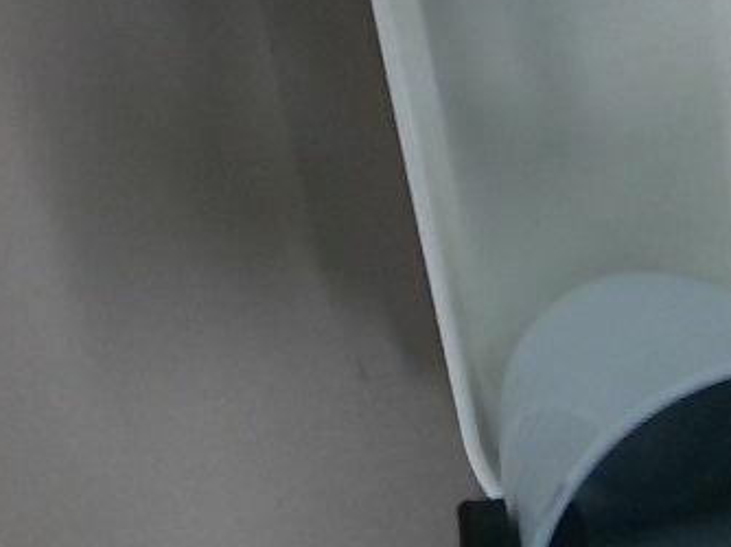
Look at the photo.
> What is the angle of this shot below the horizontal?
75°
